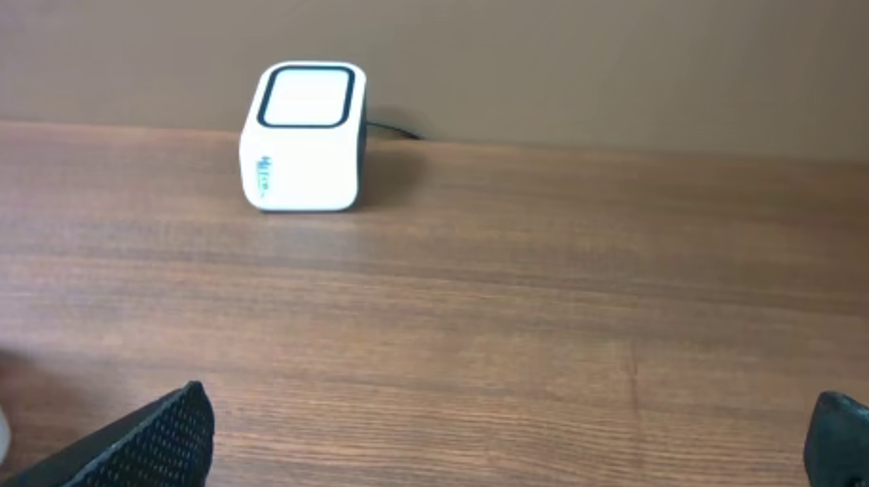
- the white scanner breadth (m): 0.093
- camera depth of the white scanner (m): 0.478
